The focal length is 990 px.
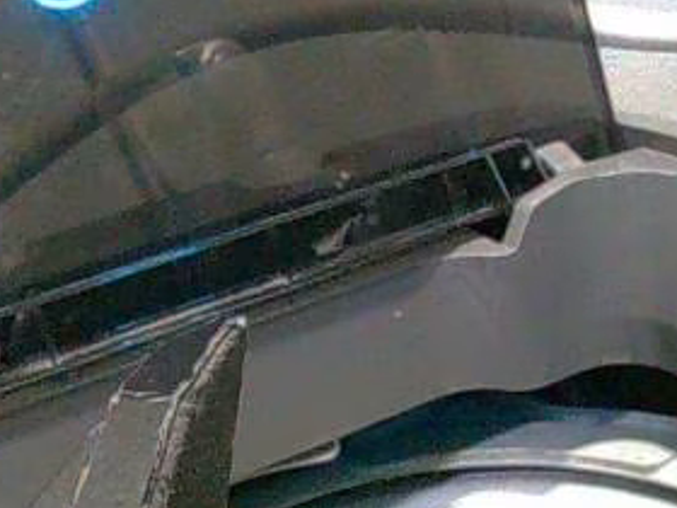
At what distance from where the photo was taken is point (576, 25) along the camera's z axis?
0.452m

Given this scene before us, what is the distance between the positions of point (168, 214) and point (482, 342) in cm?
15.2

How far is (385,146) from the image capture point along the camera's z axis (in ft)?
1.477

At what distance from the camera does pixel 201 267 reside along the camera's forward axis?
1.410 feet

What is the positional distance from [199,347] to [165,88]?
1.099 feet

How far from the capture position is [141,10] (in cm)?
41.0

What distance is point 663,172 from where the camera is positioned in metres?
0.408

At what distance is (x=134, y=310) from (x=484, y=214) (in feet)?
0.524

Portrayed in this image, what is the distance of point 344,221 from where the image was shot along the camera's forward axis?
443 millimetres

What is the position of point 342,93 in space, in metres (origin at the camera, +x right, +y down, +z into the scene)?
(0.002, -0.071, 0.440)

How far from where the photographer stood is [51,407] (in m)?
0.414

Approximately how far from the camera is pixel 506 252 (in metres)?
0.437

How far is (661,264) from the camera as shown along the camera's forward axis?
1.352ft

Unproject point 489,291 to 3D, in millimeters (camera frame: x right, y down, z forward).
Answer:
(68, 17, 444)

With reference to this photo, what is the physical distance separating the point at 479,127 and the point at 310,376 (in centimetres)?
13.7

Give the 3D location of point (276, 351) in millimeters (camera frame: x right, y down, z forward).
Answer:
(-27, 43, 434)

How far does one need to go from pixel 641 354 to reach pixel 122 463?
0.384 meters

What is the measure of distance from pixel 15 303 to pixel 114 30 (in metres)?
0.122
